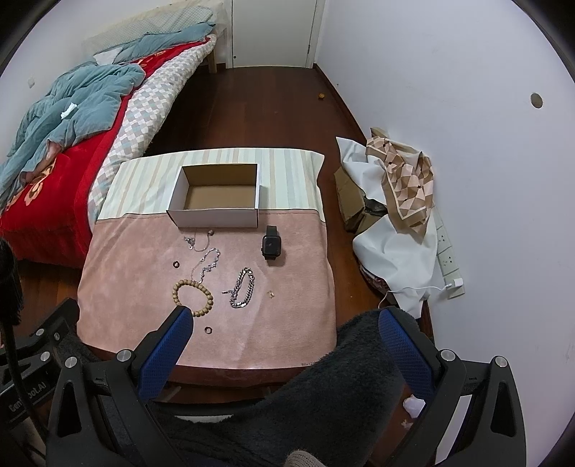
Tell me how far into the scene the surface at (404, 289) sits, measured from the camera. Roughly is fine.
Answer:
67 cm.
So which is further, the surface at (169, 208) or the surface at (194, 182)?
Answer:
The surface at (194, 182).
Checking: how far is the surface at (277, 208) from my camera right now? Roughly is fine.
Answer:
47 cm.
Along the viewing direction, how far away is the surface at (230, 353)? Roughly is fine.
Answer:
34 cm.
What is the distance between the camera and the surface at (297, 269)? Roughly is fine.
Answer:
42 cm.
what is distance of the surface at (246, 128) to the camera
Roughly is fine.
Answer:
125 cm.
